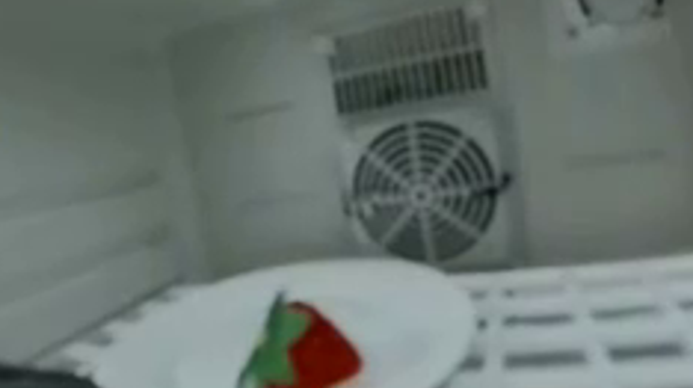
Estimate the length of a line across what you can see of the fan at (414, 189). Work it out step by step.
True size ≈ 8.5 cm
Edge pixels: (347, 189), (504, 189)
Size in pixels = 504 - 347 = 157 px
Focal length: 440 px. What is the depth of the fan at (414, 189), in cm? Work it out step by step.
Distance from the camera = focal length × true size / size in pixels = 440 × 8.5 / 157 = 23.8 cm
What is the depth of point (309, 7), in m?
0.251
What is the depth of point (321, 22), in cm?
25.1
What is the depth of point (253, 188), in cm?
28.6
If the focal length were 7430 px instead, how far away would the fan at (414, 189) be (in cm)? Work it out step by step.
Distance from the camera = focal length × true size / size in pixels = 7430 × 8.5 / 157 = 402.3 cm
